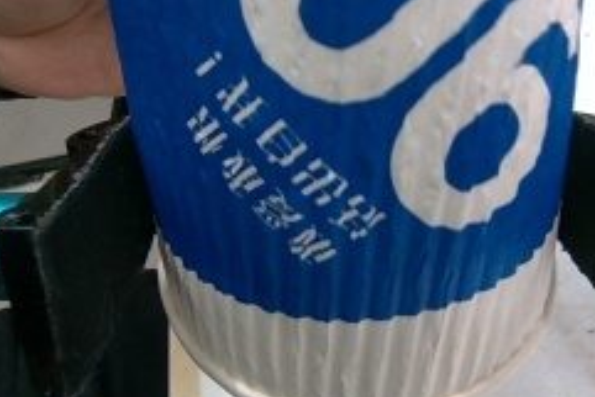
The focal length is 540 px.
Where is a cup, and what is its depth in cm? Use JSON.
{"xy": [344, 126], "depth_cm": 6.5}
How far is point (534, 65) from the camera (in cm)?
6.6
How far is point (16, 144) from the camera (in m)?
1.62
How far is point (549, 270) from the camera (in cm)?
9.0
